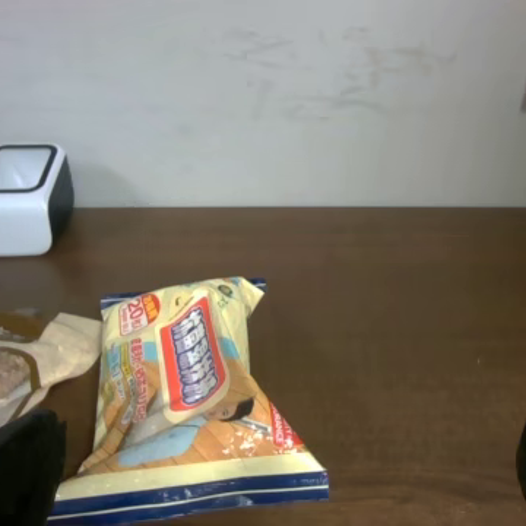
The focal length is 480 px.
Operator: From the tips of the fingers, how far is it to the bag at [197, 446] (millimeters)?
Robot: 157 millimeters.
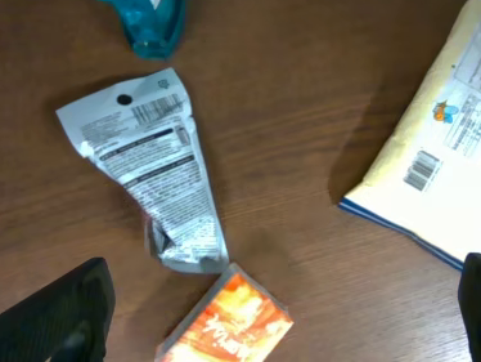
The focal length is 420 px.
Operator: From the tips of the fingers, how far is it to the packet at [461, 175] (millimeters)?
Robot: 231 millimeters.
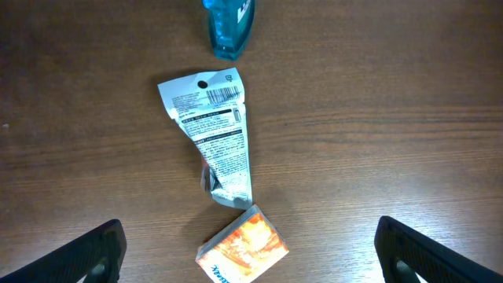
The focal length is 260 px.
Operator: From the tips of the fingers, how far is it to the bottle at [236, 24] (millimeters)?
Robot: 157 millimeters.
